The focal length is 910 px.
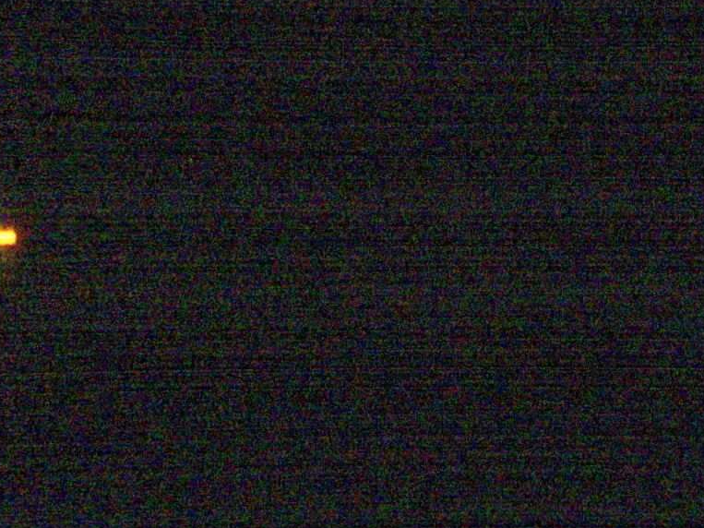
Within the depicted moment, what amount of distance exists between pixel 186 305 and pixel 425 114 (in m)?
8.85

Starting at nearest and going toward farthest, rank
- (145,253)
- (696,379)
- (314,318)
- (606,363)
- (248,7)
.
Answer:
(696,379) → (606,363) → (314,318) → (145,253) → (248,7)

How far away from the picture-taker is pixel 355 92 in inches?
924

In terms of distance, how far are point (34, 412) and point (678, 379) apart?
5.52 meters

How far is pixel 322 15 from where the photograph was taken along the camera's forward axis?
90.8 ft

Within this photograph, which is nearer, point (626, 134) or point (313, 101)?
point (626, 134)

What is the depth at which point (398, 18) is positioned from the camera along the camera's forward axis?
27.0 meters

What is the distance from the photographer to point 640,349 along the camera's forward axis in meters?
10.2

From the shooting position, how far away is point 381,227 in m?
21.5

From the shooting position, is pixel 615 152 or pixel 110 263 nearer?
pixel 615 152

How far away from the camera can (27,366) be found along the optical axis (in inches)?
403

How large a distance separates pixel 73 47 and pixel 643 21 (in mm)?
25036

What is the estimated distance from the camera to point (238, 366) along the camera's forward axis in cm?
978

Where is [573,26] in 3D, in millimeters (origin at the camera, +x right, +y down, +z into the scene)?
(5314, -5530, 21120)

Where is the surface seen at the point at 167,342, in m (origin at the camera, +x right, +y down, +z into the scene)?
(-2.20, 0.92, 11.87)

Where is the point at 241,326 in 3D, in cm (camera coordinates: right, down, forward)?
(-151, 84, 1347)

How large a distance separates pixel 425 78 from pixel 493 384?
15499 millimetres

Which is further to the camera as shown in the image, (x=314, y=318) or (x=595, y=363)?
(x=314, y=318)

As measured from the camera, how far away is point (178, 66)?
92.6 feet

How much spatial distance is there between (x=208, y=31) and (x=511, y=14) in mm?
13588

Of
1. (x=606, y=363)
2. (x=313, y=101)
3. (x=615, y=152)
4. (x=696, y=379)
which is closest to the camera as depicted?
(x=696, y=379)

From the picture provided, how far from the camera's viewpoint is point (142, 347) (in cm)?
1137

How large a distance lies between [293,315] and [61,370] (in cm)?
531
